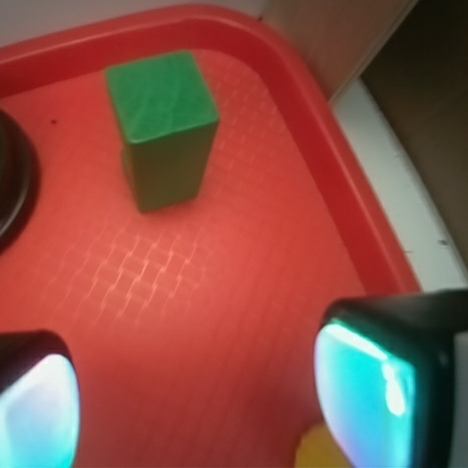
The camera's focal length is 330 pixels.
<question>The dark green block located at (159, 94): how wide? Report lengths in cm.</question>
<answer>3.0 centimetres</answer>
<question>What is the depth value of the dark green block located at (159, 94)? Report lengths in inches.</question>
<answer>4.0 inches</answer>
